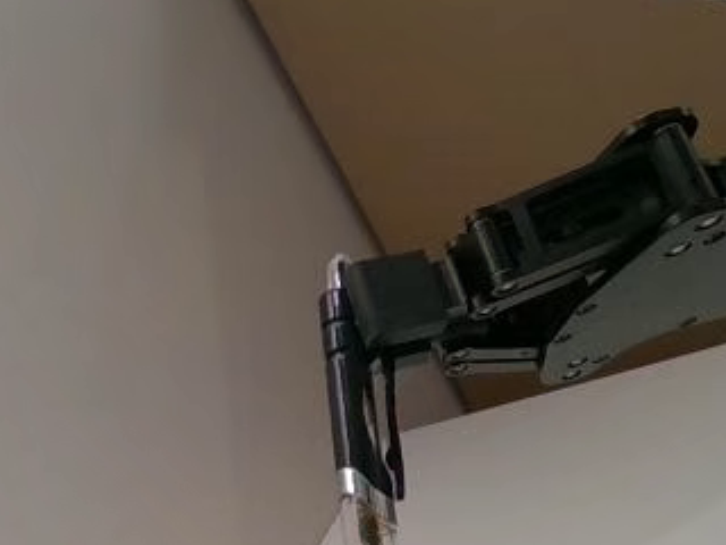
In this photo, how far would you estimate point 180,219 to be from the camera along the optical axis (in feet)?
2.383

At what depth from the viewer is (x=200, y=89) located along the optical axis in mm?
800

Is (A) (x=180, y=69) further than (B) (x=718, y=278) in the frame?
Yes

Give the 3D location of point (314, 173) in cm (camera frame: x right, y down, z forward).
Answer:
(-4.9, -9.7, 91.0)

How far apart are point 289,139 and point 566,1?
29.1cm

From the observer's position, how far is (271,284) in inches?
31.32

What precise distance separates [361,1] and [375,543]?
2.316ft

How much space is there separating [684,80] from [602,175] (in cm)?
59.9

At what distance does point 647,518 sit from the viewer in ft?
1.880

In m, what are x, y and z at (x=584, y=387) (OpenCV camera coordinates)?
(0.193, 0.101, 0.777)

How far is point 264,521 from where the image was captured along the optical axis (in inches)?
27.45

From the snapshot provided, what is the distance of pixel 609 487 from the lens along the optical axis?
62.7 cm

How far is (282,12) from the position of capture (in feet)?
2.783

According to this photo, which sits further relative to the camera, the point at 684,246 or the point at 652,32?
the point at 652,32

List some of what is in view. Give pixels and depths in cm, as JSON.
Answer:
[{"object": "dark clipped cap", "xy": [350, 416], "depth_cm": 18.3}]

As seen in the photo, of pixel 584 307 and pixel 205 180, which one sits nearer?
pixel 584 307

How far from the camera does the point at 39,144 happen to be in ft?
2.072

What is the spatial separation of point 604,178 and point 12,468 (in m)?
0.459
